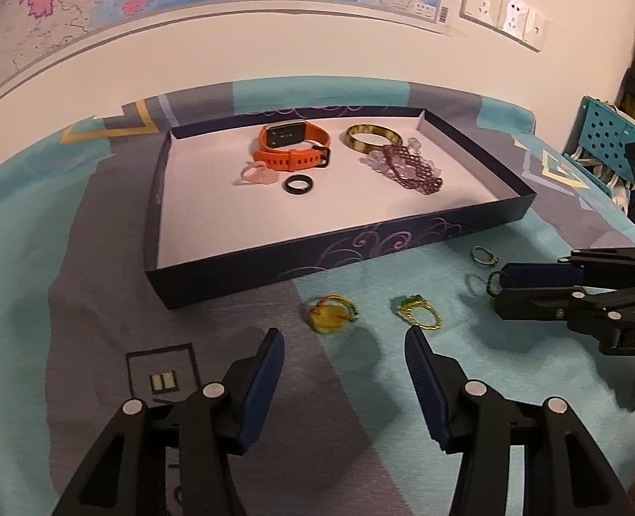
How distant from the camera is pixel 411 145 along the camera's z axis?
0.248m

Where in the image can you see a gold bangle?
(372, 137)

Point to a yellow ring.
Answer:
[330,317]

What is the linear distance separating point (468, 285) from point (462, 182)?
0.132 m

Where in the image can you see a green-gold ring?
(419, 312)

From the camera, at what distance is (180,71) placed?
0.886ft

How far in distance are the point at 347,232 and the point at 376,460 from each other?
0.366 ft

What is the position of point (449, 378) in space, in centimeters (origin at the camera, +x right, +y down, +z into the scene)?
(4.1, 3.8, 7.8)

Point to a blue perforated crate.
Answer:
(605, 126)

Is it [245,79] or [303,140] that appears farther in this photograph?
[245,79]

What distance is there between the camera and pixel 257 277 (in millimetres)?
150

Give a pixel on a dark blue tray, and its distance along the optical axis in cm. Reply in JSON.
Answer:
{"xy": [341, 251], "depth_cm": 15.9}

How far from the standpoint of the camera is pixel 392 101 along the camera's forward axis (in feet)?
1.218

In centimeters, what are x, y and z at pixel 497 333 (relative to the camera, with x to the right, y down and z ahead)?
(10.5, 4.5, 14.3)

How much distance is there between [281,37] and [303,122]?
0.150 metres

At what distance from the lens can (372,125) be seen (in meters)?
0.297

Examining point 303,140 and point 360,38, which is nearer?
point 303,140

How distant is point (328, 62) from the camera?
0.324 m

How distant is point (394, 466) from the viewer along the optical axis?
0.098 meters

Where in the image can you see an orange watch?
(294, 147)

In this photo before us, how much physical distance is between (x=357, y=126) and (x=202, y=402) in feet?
0.980

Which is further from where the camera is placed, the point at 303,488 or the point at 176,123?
the point at 176,123

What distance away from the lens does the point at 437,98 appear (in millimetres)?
387
